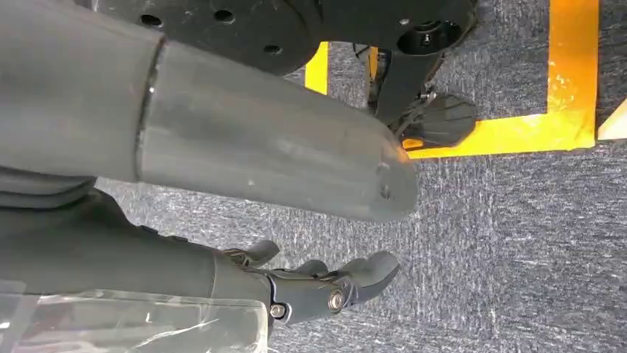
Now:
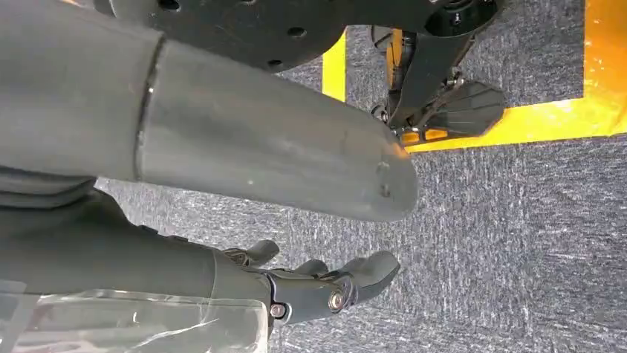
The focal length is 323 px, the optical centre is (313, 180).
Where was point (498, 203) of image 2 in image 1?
[469, 211]
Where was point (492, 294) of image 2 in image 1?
[463, 298]
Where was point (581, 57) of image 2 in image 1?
[545, 76]
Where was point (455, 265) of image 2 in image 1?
[429, 270]
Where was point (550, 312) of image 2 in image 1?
[514, 315]
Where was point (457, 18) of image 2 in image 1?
[427, 39]
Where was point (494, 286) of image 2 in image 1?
[464, 290]
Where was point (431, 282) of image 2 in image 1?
[406, 286]
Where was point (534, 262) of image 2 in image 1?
[501, 268]
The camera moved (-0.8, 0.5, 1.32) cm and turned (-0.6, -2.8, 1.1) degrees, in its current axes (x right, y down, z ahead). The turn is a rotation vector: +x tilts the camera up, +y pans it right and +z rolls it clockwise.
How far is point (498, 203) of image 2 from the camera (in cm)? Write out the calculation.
Match in image 1: (469, 211)
Lens distortion: small
Corrected for the turn = (469, 211) rotated by (0.6, 2.8, -1.1) degrees = (489, 205)
Parallax in x = 489 − 498 = -9 px, too small to triangulate
Depth by eye ≈ 54.8 cm
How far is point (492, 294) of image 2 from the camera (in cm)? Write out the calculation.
Match in image 1: (463, 298)
Lens distortion: small
Corrected for the turn = (463, 298) rotated by (0.6, 2.8, -1.1) degrees = (484, 294)
Parallax in x = 484 − 492 = -8 px, too small to triangulate
Depth by eye ≈ 54.6 cm
